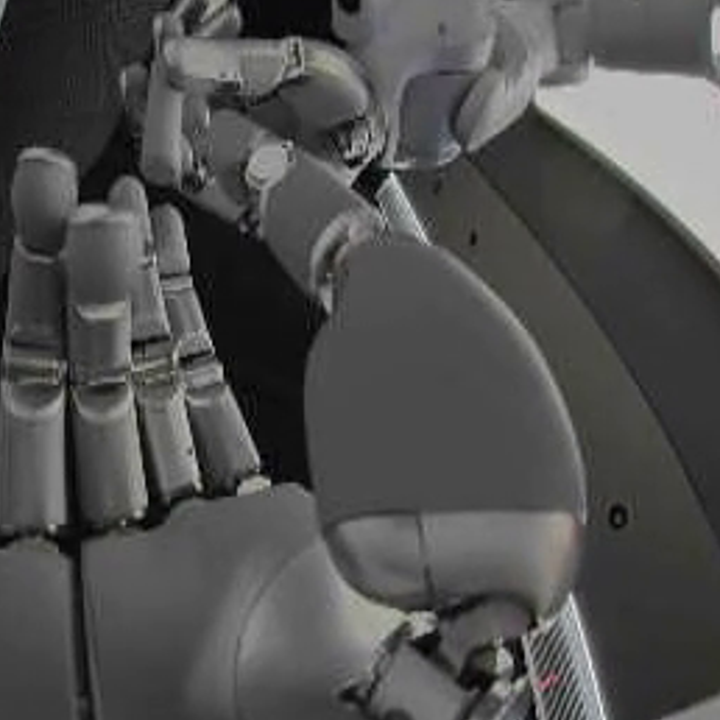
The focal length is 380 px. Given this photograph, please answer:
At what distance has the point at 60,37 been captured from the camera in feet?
0.550

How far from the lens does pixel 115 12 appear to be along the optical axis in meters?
0.241

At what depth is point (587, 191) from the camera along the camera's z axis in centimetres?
164.1

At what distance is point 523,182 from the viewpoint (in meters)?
1.920

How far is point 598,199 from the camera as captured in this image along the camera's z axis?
1597mm

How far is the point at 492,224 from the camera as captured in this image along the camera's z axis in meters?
2.049

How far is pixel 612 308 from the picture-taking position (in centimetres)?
149.3

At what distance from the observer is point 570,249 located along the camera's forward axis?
5.539ft
